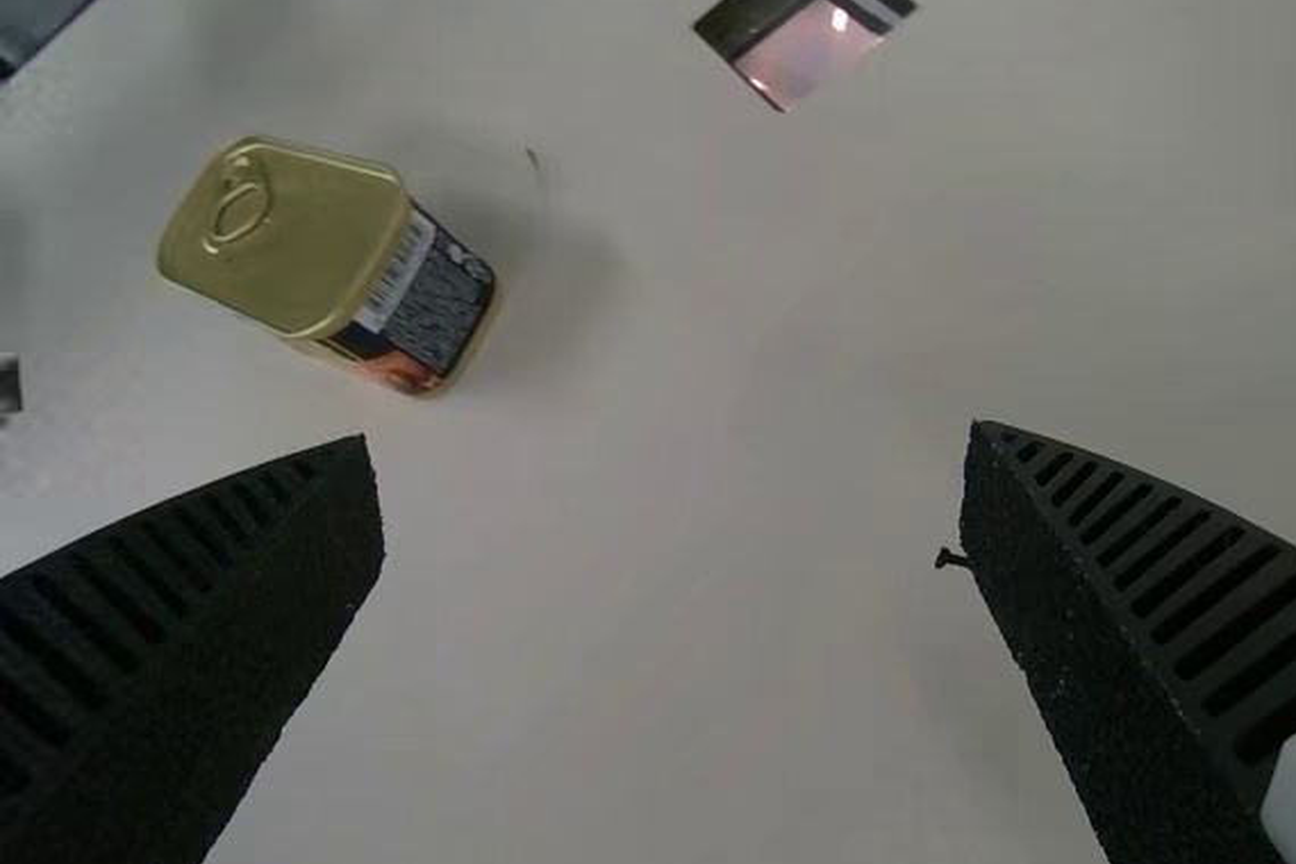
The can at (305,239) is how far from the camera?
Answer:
About 26.1cm.
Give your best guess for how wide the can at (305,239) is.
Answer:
About 5.7cm.
